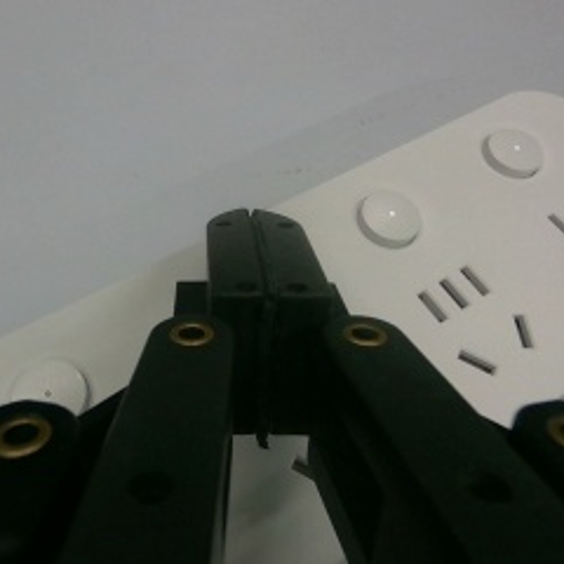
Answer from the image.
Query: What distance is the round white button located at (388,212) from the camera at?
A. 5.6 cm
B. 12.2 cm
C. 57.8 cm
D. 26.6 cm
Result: B
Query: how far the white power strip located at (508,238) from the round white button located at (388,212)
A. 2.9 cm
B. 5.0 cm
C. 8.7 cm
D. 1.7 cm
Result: A
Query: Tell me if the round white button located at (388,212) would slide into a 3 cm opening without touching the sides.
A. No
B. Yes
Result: B
